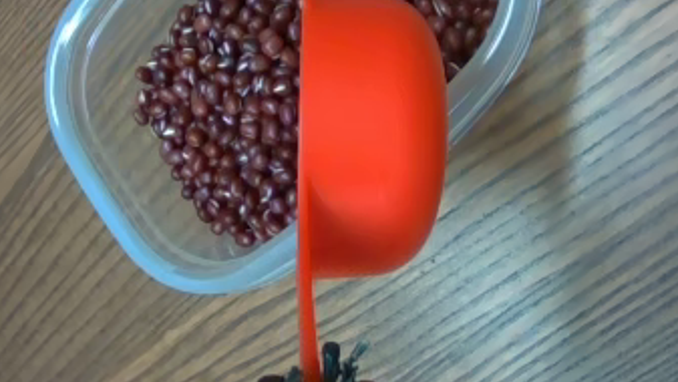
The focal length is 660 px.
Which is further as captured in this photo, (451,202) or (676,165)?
(451,202)

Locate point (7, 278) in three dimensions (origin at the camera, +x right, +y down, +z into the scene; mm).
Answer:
(-174, 46, 341)

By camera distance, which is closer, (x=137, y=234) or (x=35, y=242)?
(x=137, y=234)

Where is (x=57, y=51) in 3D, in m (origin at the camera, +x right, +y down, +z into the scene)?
(-0.095, -0.047, 0.219)

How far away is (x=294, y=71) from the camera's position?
0.715 ft

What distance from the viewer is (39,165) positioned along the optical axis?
0.327 m

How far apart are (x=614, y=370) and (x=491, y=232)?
0.208ft

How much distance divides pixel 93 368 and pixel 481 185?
0.211 meters

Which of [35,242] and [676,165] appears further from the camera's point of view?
[35,242]

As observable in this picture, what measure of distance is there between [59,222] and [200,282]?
154mm

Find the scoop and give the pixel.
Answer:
(371, 117)

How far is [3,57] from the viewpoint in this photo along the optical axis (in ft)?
1.092

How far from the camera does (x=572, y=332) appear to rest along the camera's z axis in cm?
23.3

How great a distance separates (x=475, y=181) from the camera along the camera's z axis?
9.55 inches

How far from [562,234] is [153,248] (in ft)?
0.462

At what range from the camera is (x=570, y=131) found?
8.99 inches

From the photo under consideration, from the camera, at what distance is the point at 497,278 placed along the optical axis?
24.2 centimetres

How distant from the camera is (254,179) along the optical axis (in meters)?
0.222
